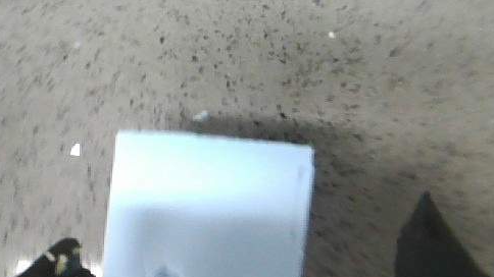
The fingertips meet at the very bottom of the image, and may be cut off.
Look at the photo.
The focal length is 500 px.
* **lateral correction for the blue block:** 1.0 centimetres left
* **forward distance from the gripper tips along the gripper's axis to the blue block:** 3.1 centimetres
